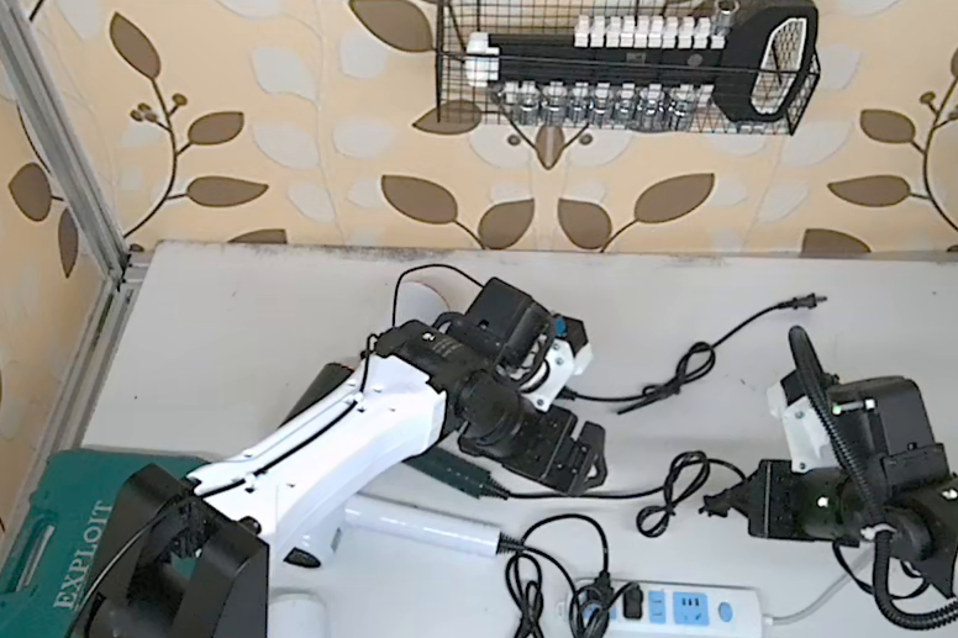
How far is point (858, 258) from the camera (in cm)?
123.7
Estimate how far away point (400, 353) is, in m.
0.636
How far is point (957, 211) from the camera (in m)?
1.205
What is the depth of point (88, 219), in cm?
121.2
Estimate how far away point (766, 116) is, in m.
0.903
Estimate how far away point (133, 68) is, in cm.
105.2
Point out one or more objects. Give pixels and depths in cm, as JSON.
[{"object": "white blue power strip", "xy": [696, 612], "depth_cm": 88.7}, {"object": "socket set rail black", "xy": [753, 56], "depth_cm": 85.2}, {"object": "white hair dryer", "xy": [698, 360], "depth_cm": 111.2}]
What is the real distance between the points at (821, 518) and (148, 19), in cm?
86.3
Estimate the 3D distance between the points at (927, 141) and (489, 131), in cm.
54.1
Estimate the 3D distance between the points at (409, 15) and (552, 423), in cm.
49.9
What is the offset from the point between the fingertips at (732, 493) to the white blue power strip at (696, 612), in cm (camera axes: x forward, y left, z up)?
2.9, 2.7, -12.2
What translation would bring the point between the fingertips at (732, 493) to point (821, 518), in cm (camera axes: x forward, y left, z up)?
-13.6, -3.4, 0.1
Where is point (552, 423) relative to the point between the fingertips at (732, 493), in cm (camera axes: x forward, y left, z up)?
-7.8, 17.5, 7.2
